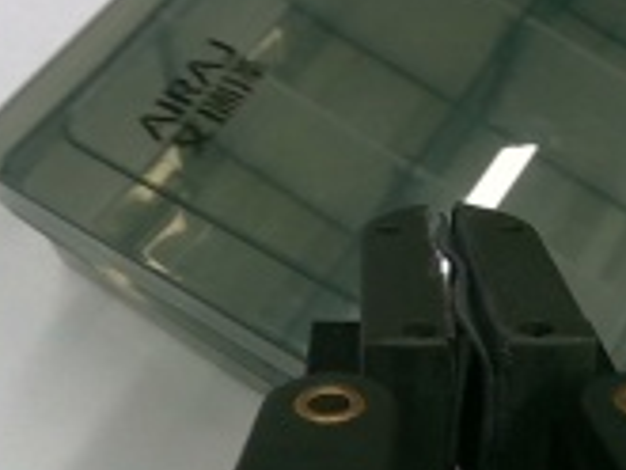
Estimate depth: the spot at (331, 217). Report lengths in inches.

6 in

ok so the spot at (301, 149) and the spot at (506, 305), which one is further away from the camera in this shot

the spot at (301, 149)

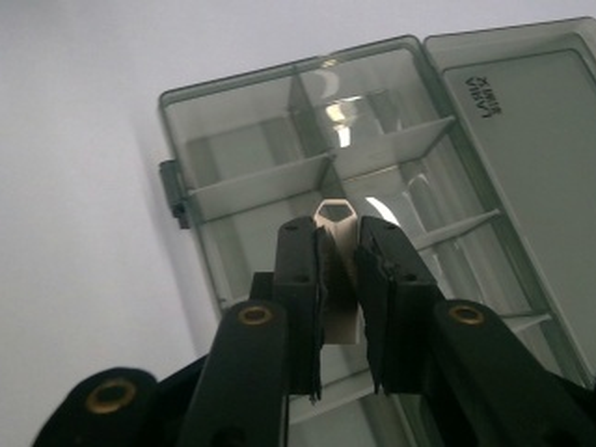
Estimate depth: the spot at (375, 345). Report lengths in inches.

3 in

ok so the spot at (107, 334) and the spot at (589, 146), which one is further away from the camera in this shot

the spot at (589, 146)

